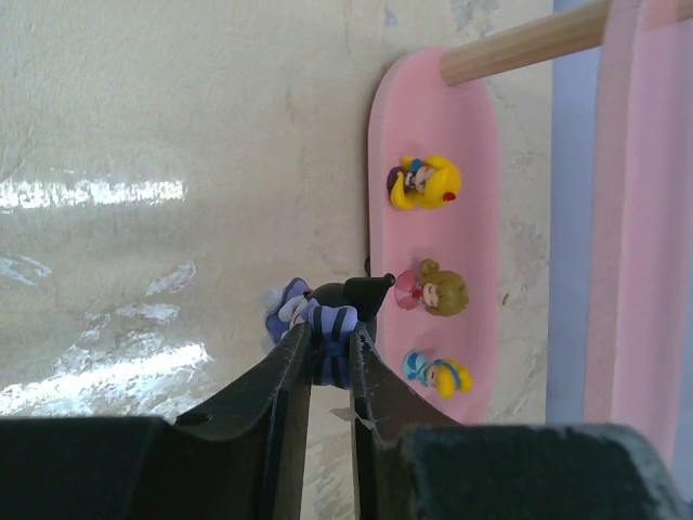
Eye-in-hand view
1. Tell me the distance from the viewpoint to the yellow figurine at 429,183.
11.6in
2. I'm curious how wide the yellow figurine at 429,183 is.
1.4in
